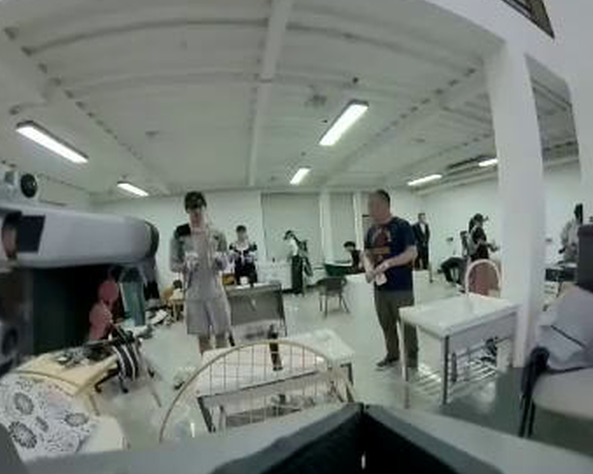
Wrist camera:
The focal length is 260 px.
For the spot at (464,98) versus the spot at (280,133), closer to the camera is the spot at (464,98).
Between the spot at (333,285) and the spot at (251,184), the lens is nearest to the spot at (333,285).
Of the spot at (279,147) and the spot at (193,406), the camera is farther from the spot at (279,147).
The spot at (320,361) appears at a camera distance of 1.10 m.
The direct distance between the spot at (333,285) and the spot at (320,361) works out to 3.33 m.
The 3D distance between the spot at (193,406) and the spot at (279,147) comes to 3.75 m.
